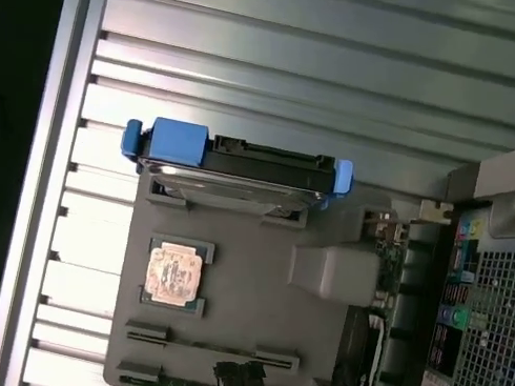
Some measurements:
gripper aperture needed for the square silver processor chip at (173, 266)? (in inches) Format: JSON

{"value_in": 1.7}

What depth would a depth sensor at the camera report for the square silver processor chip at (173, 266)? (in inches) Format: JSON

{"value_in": 13.4}

